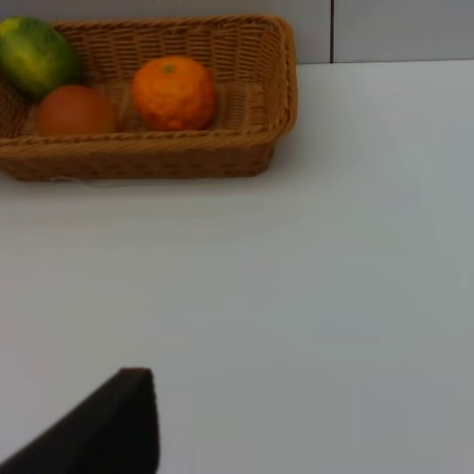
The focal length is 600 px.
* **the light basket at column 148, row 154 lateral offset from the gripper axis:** 132 mm left.
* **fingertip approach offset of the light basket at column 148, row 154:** 398 mm.
